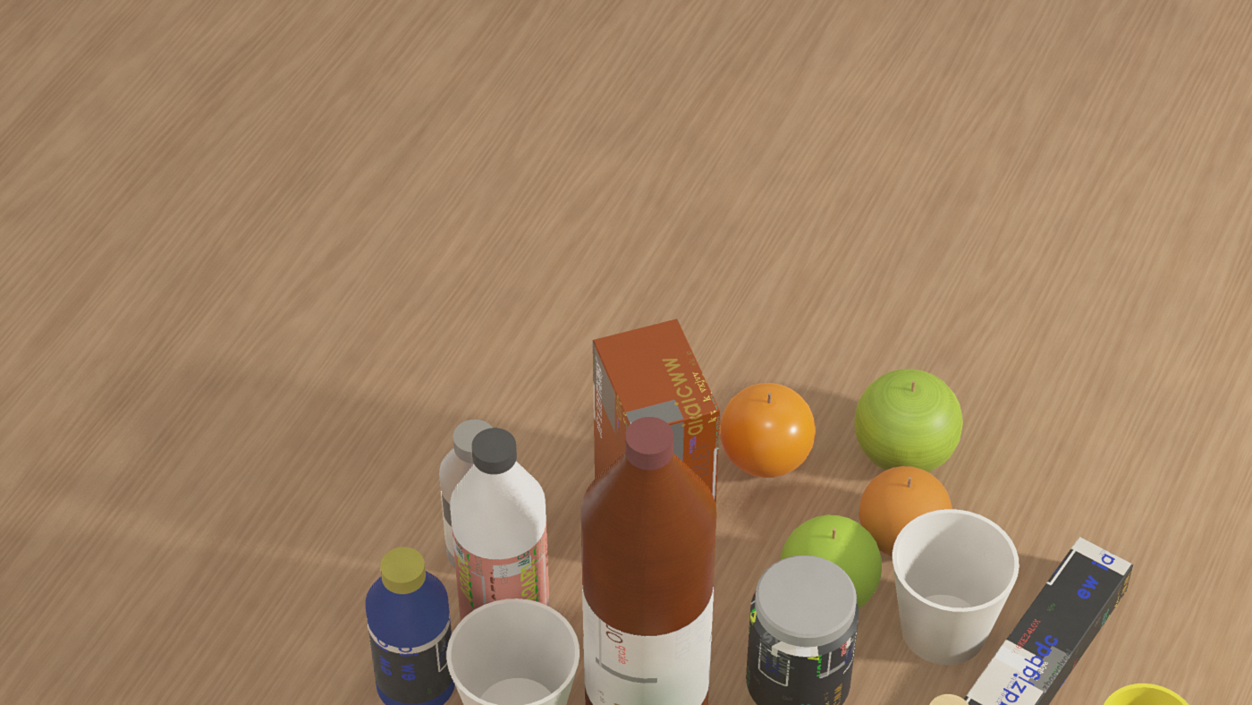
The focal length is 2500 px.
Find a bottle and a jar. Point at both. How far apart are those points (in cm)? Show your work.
Bottle: pixel (409, 632), depth ~ 170.7 cm
Jar: pixel (802, 633), depth ~ 169.6 cm
Offset across the image ~ 26.8 cm
Depth offset = 170.7 - 169.6 = 1.1 cm
Distance = sqrt(offset across the image**2 + depth offset**2) = sqrt(26.8**2 + 1.1**2) = 26.8 cm
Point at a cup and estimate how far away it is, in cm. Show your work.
Pixel: (951, 577)
Edge pixels: (911, 649), (978, 514)
Size in the image = sqrt((978 - 911)**2 + (649 - 514)**2) = 151 px
Actual size ~ 10.9 cm
Depth = focal length * actual size / size in the image = 2500 * 10.9 / 151 = 180.5 cm
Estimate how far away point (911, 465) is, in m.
1.885
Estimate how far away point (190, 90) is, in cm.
220.6
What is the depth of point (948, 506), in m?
1.846
